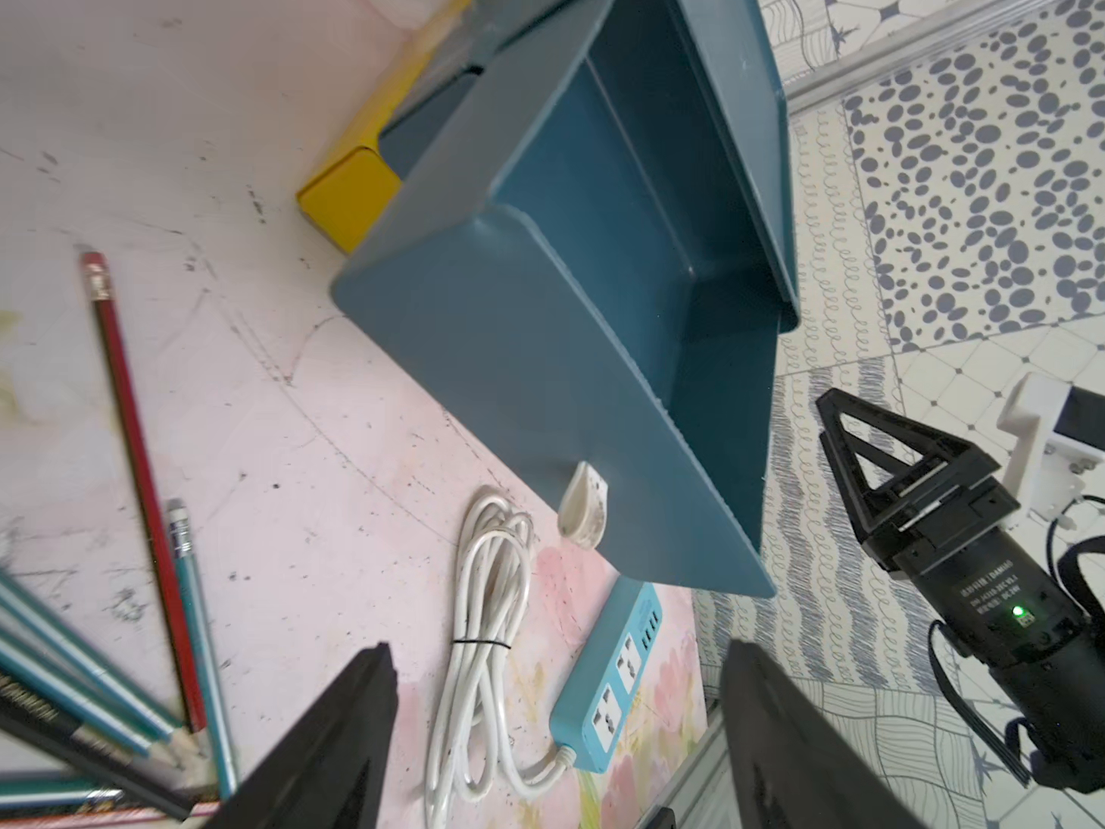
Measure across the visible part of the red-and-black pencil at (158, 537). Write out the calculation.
Physical span ~ 19.2 cm
Opposite edges: (92, 252), (202, 727)
Span in pixels = sqrt((202 - 92)**2 + (727 - 252)**2) = 488 px
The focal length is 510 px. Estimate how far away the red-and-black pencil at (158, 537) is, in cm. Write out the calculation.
Depth = focal length * physical span / span in pixels = 510 * 19.2 / 488 = 20.1 cm
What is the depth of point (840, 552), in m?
0.620
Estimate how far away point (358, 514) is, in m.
0.294
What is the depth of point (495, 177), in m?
0.107
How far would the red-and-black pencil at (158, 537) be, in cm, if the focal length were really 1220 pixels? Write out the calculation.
Depth = focal length * physical span / span in pixels = 1220 * 19.2 / 488 = 48.0 cm
